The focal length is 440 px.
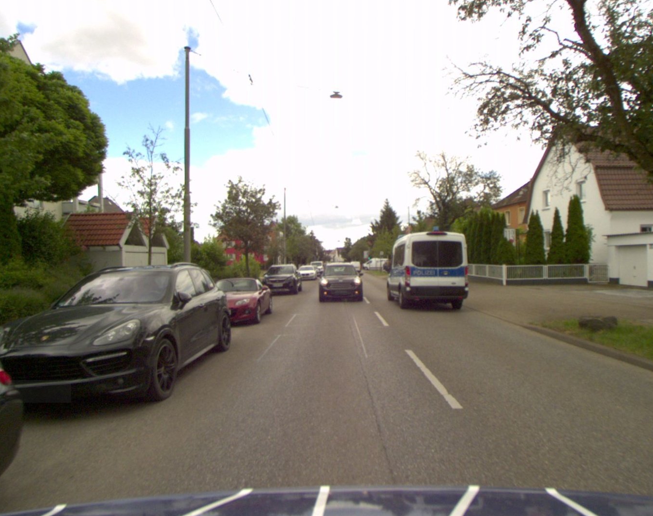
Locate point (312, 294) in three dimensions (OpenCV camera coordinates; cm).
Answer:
(-77, 194, 2328)

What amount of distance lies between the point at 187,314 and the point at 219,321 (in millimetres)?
1316

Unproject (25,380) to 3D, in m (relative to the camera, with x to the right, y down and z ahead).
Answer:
(-3.03, 1.23, 4.41)

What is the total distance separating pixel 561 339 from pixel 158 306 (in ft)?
25.7

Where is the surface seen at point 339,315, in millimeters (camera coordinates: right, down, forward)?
(386, 1772, 13510)

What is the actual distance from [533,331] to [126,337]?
28.5 feet

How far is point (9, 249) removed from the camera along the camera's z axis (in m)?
12.8

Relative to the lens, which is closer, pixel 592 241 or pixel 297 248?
pixel 592 241

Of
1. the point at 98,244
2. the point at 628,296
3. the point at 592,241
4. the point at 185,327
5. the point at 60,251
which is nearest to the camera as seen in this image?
the point at 185,327

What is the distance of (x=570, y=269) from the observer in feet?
78.8

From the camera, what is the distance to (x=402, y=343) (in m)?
8.99

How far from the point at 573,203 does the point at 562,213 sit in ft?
21.2

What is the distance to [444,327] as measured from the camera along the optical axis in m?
11.1

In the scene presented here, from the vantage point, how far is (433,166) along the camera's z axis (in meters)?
26.1

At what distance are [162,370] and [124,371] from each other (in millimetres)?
624

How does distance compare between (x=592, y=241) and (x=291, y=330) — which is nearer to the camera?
(x=291, y=330)

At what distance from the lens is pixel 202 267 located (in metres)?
36.9

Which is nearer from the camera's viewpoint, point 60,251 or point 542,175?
point 60,251

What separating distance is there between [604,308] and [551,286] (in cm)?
1041

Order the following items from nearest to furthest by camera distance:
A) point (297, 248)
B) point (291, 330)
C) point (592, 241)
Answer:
point (291, 330), point (592, 241), point (297, 248)

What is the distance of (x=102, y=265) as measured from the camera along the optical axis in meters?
17.5

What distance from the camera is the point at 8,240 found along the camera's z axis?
42.3ft

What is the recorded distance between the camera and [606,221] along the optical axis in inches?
1010
